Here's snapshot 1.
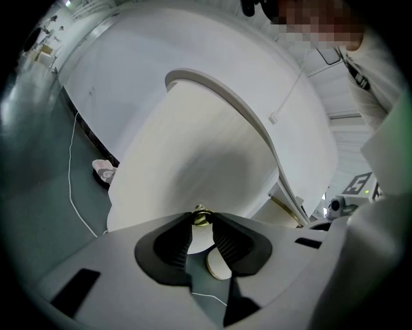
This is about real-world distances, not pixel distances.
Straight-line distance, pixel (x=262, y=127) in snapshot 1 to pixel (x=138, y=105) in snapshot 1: 37.8 inches.
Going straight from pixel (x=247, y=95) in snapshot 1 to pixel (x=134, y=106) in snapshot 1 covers 39.8 inches.
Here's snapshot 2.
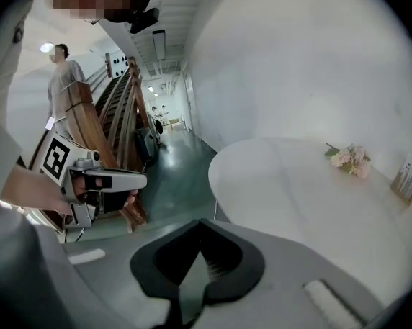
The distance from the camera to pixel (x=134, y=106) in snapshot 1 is 25.8 inches.
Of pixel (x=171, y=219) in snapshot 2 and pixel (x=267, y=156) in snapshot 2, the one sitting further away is pixel (x=171, y=219) in snapshot 2.
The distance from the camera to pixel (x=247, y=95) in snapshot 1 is 28.8 inches.
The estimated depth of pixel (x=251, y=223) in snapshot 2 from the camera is 6.3 inches.
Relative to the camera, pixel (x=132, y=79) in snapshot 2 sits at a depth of 65.5 inches.
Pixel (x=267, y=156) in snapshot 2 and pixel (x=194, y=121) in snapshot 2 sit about 122.6 inches from each other.
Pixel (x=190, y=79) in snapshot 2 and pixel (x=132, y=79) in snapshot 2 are 53.7 inches apart.
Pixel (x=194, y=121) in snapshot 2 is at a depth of 123.2 inches.
